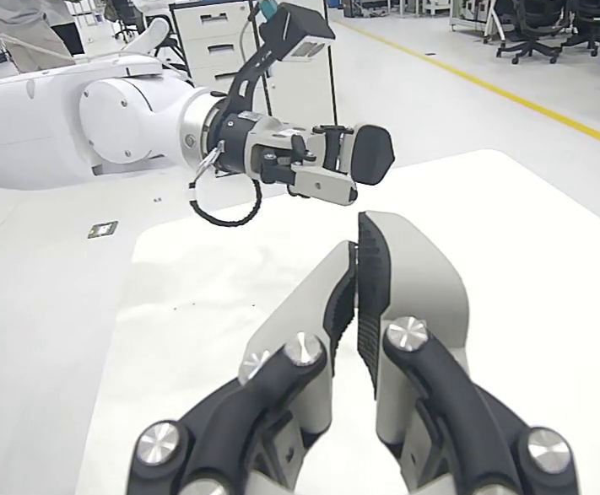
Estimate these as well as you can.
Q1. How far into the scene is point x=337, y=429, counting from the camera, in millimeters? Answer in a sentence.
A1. The distance from the camera to point x=337, y=429 is 318 mm.

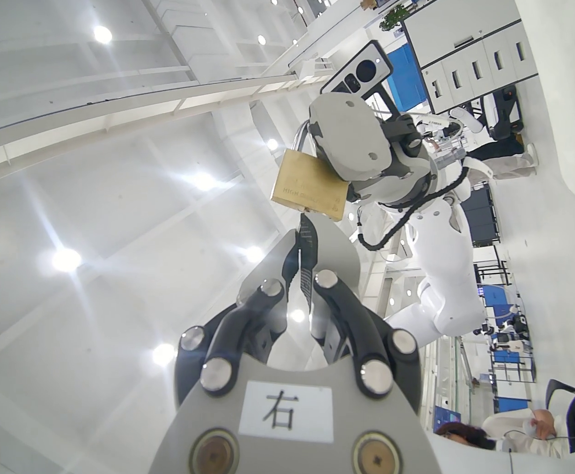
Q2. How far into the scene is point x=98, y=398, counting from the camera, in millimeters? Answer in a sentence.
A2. The distance from the camera to point x=98, y=398 is 2340 mm.

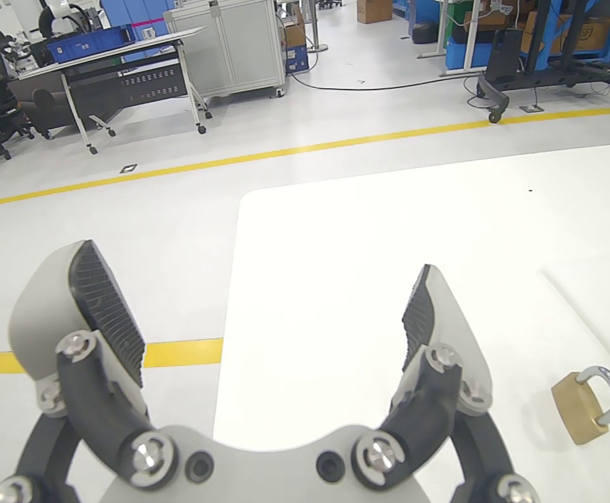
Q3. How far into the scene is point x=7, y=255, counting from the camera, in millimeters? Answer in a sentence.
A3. The distance from the camera to point x=7, y=255 is 1700 mm.

